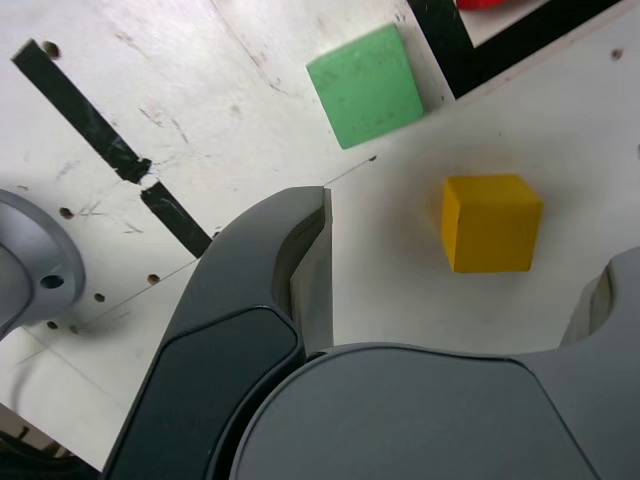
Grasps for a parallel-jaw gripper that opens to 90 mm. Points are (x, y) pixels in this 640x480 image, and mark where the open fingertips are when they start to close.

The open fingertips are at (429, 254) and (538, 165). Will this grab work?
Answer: Yes

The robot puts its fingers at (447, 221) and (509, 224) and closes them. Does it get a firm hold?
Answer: No

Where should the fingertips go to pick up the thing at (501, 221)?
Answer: [[474, 138], [483, 275]]

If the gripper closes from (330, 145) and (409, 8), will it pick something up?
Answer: Yes

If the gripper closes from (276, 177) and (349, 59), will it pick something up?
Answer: No

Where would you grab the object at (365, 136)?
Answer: [[309, 108], [428, 55]]

